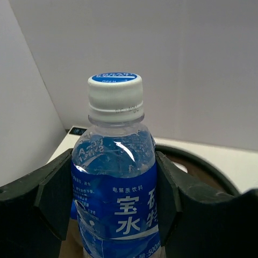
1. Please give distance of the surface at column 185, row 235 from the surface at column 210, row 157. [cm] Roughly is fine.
I get 50 cm.
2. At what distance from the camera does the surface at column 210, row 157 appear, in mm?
The surface at column 210, row 157 sits about 538 mm away.
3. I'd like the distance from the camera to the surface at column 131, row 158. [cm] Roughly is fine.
11 cm or so.
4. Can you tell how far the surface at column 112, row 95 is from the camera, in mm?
107 mm from the camera.
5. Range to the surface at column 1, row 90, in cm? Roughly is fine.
It's about 47 cm away.
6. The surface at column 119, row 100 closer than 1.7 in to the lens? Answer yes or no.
no
